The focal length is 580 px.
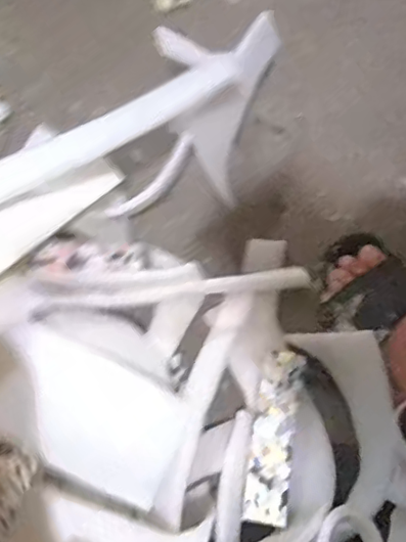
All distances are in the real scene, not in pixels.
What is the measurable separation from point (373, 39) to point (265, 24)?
19.6 cm

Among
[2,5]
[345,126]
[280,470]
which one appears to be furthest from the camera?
[2,5]

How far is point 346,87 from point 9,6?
20.12 inches

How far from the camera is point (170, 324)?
2.131 feet

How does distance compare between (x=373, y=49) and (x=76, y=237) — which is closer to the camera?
(x=76, y=237)

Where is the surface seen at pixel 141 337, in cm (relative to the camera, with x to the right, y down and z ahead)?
(-6.6, 7.2, 63.6)

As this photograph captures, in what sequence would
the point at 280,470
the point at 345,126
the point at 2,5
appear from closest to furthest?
the point at 280,470, the point at 345,126, the point at 2,5

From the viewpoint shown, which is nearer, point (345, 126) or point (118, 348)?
point (118, 348)

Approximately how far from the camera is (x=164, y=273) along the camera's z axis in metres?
0.606

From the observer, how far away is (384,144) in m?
0.727

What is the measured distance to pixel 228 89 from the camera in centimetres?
63.7

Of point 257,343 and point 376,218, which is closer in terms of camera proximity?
point 257,343

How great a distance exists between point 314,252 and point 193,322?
181 millimetres

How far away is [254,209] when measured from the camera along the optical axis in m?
0.740

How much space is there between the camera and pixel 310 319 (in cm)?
68.5

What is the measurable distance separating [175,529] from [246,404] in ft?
0.513

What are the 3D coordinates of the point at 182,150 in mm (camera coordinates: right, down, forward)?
(-23, -134, 637)

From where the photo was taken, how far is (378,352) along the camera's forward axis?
58.8cm

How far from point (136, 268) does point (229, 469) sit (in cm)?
22.8

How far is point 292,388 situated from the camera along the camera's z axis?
59.9 cm

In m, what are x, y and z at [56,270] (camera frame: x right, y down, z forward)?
(-0.152, -0.001, 0.609)

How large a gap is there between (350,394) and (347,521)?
13.7 centimetres

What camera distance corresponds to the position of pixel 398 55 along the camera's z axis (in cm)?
75.3
